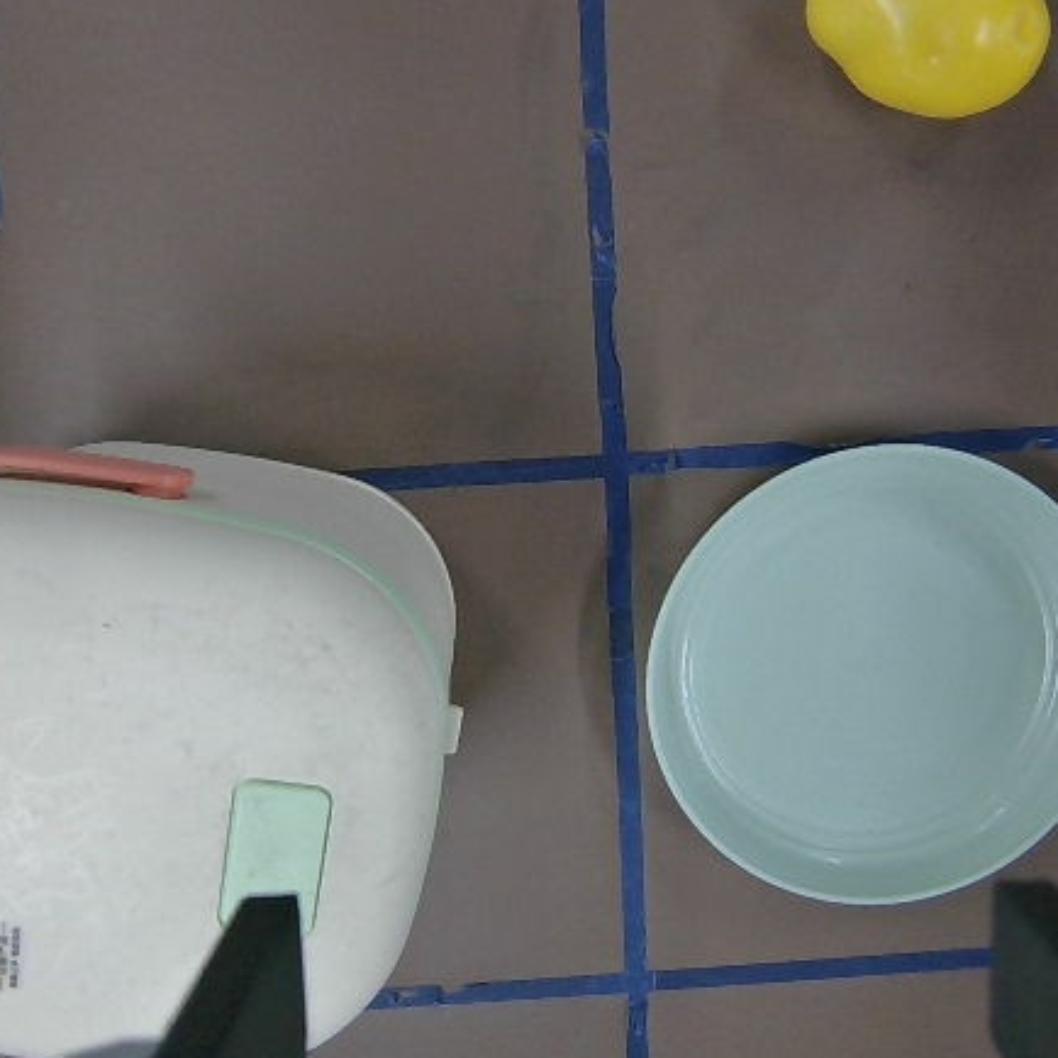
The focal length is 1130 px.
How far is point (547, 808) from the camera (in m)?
0.500
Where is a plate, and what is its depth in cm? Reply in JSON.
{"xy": [883, 659], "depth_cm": 48.3}
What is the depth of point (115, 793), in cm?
29.7
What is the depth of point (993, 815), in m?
0.493
